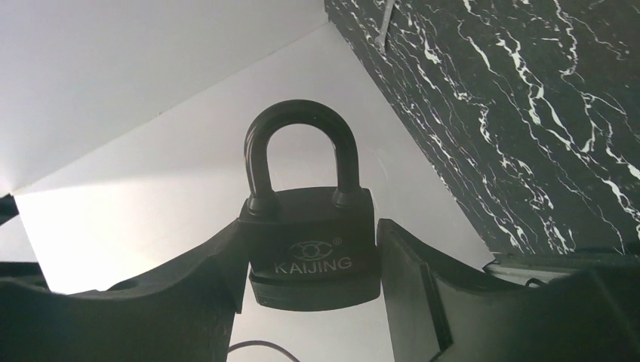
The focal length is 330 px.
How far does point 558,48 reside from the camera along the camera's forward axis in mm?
312

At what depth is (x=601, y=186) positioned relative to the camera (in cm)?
34.9

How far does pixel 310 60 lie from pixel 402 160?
14.19 inches

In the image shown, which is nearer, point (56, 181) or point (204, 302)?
point (204, 302)

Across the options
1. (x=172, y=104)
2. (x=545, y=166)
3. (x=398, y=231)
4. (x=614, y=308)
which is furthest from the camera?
(x=172, y=104)

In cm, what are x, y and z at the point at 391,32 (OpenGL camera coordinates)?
(12.7, 27.2, -58.2)

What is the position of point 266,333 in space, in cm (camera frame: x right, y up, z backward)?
(-12.2, -33.8, -73.8)

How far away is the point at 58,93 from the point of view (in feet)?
2.150

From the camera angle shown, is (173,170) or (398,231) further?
(173,170)

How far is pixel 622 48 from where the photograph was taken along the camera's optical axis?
0.262m

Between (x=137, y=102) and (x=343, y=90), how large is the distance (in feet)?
1.671

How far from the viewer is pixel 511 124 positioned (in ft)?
1.395

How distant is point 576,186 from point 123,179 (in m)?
0.920

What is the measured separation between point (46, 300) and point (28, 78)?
0.779 m

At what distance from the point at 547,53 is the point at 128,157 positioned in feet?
2.916

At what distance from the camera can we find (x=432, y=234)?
0.767 meters

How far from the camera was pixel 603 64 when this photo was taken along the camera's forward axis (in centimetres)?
28.1

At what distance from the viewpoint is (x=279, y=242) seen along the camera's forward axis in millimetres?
134

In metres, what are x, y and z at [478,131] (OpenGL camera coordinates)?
(0.244, 0.082, -0.504)

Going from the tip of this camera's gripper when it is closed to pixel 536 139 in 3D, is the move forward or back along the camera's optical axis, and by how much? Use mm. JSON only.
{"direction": "forward", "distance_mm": 250}

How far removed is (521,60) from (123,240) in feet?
2.867

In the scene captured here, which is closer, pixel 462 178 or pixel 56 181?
pixel 462 178

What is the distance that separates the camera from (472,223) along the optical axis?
70.1cm

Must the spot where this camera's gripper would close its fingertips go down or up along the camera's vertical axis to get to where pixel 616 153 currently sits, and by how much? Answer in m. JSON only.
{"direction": "up", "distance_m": 0.047}

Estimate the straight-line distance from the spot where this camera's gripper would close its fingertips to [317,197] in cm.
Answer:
1.5

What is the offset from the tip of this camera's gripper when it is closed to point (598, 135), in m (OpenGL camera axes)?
(0.283, 0.066, -0.171)

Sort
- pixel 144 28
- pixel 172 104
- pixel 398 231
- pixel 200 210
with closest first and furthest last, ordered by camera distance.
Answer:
pixel 398 231
pixel 144 28
pixel 200 210
pixel 172 104
